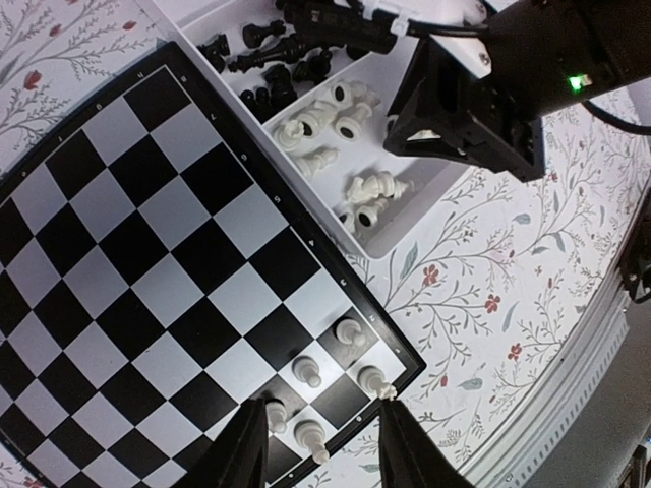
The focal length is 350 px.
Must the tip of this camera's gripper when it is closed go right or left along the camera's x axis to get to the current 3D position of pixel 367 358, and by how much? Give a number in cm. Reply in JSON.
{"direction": "right", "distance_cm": 2.9}

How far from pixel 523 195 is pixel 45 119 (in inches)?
15.28

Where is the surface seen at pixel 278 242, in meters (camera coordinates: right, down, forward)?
(-0.026, 0.002, 0.201)

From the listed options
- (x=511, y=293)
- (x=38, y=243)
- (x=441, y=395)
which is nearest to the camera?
(x=38, y=243)

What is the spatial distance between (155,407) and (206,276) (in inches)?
3.53

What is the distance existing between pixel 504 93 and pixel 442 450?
28.6 cm

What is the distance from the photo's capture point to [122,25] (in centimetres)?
18.3

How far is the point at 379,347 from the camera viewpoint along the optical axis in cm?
22.0

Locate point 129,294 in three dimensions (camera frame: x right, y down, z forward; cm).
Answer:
(-11.0, 3.1, 17.5)

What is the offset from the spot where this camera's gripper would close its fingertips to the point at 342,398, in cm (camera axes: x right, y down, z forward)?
(1.2, 5.3, 11.9)

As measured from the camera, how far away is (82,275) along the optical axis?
16.7 centimetres

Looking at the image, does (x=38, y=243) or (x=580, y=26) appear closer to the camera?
(x=580, y=26)

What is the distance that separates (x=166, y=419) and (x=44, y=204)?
0.489ft

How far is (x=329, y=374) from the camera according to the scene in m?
0.210

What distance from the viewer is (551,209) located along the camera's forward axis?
11.67 inches

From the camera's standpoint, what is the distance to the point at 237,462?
0.066 meters

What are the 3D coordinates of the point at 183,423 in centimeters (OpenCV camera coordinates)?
(-8.6, 11.4, 18.2)

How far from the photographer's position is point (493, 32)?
4.80 inches

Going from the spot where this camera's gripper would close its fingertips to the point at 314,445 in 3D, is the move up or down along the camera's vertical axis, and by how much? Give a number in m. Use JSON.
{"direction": "down", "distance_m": 0.074}

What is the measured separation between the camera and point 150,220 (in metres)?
0.179

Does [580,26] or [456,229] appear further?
[456,229]

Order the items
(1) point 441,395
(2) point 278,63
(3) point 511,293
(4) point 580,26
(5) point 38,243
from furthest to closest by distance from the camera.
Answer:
(3) point 511,293
(1) point 441,395
(2) point 278,63
(5) point 38,243
(4) point 580,26

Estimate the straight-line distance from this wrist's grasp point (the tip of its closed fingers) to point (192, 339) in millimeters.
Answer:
119

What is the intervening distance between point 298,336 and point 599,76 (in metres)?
0.206

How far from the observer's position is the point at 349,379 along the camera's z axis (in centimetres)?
21.4

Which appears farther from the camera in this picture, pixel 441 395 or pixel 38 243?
pixel 441 395

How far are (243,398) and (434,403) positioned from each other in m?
0.158
